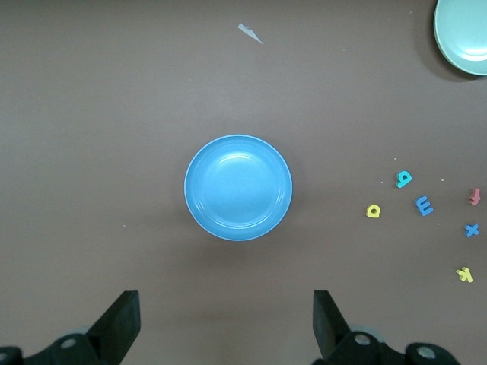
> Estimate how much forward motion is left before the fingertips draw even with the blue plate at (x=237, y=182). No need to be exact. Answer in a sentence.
The approach-axis offset between the TCP and the blue plate at (x=237, y=182) is 40 cm.
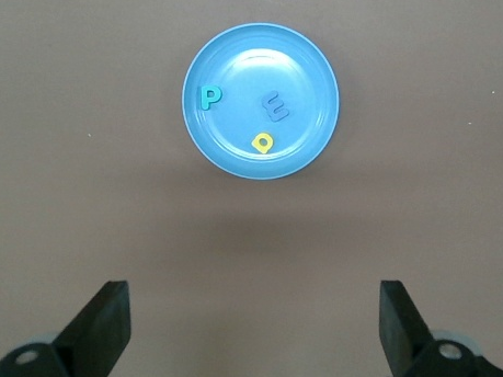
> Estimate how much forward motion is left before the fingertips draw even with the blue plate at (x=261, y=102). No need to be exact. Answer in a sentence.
The approach-axis offset between the TCP and the blue plate at (x=261, y=102) is 40 cm.
